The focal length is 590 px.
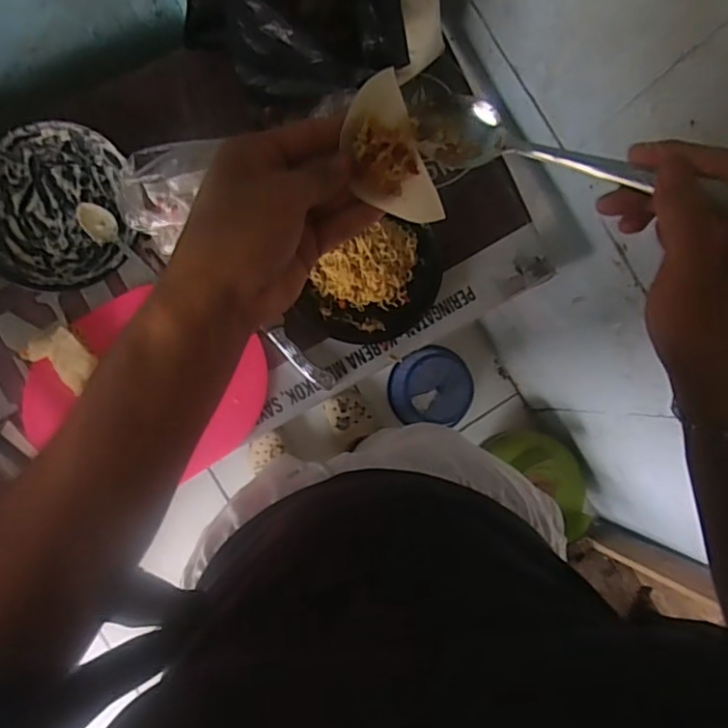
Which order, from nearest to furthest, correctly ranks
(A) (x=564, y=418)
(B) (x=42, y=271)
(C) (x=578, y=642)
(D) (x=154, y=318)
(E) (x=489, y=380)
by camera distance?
(D) (x=154, y=318)
(C) (x=578, y=642)
(B) (x=42, y=271)
(A) (x=564, y=418)
(E) (x=489, y=380)

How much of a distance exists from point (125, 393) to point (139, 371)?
0.013 m

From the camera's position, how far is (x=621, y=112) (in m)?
0.649

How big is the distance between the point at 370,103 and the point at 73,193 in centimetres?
53.4

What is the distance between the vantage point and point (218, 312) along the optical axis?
28.0 cm

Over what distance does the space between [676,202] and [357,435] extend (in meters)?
1.138

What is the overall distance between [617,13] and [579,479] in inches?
38.00

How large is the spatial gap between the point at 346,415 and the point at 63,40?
891 mm

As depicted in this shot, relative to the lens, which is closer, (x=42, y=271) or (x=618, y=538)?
(x=42, y=271)

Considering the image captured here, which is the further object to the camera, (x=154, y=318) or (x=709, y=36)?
(x=709, y=36)

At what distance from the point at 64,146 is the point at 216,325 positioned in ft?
1.889

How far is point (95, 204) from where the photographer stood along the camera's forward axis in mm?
720

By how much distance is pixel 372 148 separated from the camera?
32.1 centimetres

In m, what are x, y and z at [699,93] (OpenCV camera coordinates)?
(0.305, -0.246, 0.531)

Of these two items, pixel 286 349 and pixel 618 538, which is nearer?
pixel 286 349

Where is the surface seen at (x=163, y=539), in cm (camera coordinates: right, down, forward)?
(-44.2, 38.7, 129.2)

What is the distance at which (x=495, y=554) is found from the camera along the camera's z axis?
0.464 m

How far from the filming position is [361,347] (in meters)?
0.760

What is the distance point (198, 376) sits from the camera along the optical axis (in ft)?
0.966

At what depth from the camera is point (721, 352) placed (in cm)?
27.7

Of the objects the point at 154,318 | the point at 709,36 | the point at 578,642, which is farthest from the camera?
the point at 709,36

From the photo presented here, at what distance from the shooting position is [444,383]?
4.425 feet

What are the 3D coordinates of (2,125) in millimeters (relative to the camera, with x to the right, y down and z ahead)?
(-447, -296, 724)
